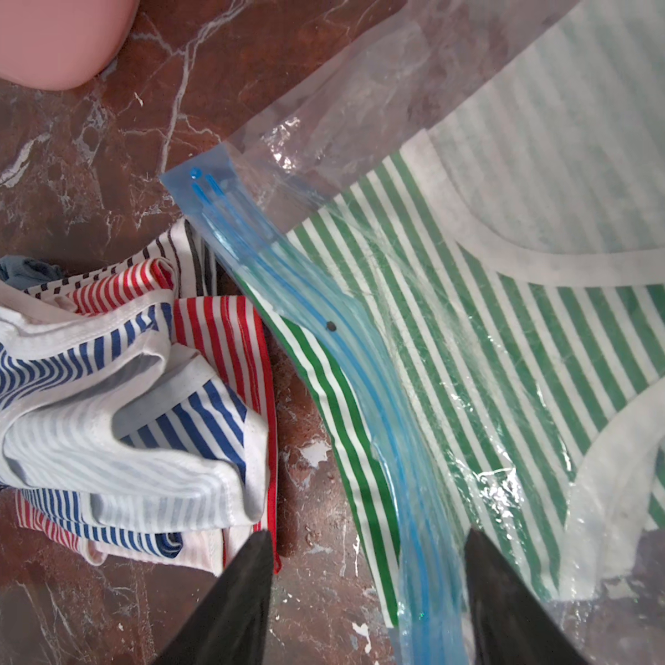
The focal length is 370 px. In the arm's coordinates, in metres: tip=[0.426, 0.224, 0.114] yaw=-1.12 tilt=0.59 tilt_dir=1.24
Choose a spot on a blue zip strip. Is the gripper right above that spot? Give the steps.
Blue zip strip: at (362, 374)
Going straight down, the gripper lands at: (453, 433)
Error right in the image ≈ -0.042 m
Error up in the image ≈ 0.026 m
Image right, in the arm's axes = (cos(yaw), sin(yaw)) = (cos(-1.12), sin(-1.12)) = (0.436, -0.900)
Image up, in the arm's axes = (-sin(yaw), cos(yaw)) = (0.900, 0.436)
Move = error right × image right + error up × image up = -0.042 × (0.436, -0.900) + 0.026 × (0.900, 0.436) = (0.005, 0.049) m
Goal = tip + move = (0.426, 0.224) + (0.005, 0.049) = (0.431, 0.273) m
Length of the move = √(0.005² + 0.049²) = 0.049 m
Lined up (within 0.02 m)? 0.049 ≥ 0.02, so no
